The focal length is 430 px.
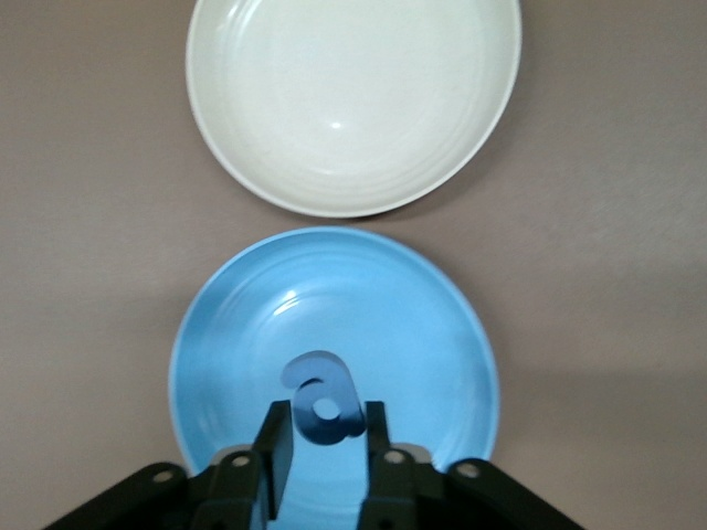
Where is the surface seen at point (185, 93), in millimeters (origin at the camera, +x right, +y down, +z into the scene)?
(-120, -122, 298)

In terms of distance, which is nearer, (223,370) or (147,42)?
(223,370)

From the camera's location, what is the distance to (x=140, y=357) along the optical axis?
30.2 cm

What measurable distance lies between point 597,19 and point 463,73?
0.261 ft

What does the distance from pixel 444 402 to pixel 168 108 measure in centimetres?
27.1

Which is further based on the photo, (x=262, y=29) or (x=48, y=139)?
(x=48, y=139)

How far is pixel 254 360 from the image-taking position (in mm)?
279

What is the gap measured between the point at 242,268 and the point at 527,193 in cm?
17.8

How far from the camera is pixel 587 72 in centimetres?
24.7

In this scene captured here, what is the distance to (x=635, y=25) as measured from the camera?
0.796 ft

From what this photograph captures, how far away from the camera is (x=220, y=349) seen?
275 millimetres

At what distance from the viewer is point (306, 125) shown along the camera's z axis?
27.8 cm

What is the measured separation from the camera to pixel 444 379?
0.851 ft

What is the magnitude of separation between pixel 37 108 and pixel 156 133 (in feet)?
0.328

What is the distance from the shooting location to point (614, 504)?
0.247 m

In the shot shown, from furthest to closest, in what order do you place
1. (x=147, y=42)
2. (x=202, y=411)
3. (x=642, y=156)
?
(x=147, y=42) → (x=202, y=411) → (x=642, y=156)

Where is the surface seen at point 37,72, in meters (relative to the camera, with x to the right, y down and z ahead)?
(-0.237, -0.145, 0.315)

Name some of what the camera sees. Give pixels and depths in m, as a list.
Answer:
- blue plate (420, 320): 0.262 m
